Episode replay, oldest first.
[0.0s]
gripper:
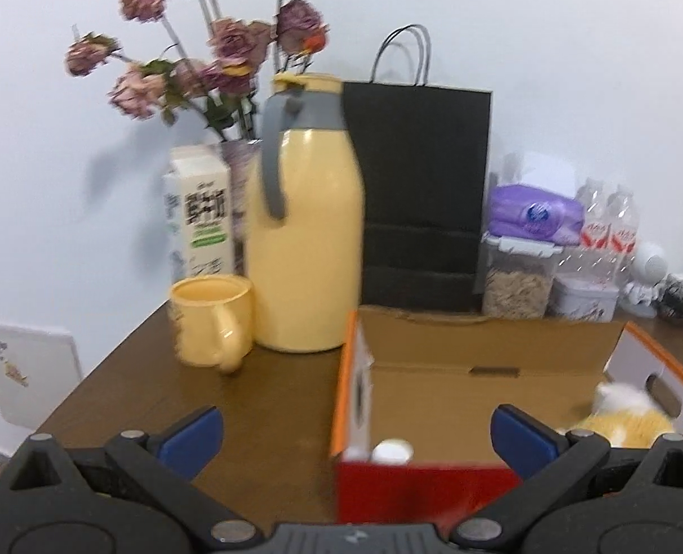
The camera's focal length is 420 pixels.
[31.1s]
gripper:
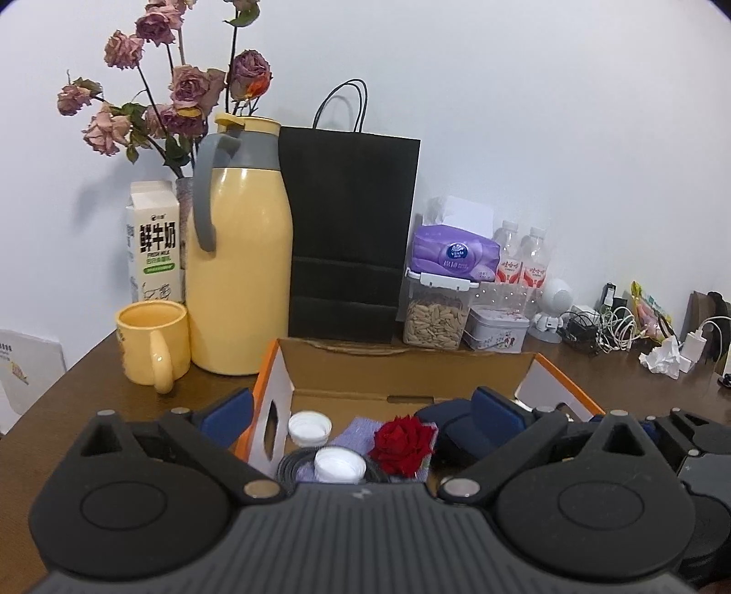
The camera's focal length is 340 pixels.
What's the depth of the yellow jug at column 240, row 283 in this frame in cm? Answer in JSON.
{"answer_cm": 36.9}
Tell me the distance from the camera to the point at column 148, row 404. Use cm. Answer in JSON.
{"answer_cm": 31.2}
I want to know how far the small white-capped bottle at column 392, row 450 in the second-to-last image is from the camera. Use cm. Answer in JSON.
{"answer_cm": 31.0}
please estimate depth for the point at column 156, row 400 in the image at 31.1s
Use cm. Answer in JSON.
{"answer_cm": 32.2}
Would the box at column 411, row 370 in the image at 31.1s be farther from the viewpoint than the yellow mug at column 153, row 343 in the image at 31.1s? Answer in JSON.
{"answer": true}
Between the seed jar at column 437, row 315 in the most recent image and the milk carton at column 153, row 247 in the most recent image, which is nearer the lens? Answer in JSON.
{"answer": "milk carton"}
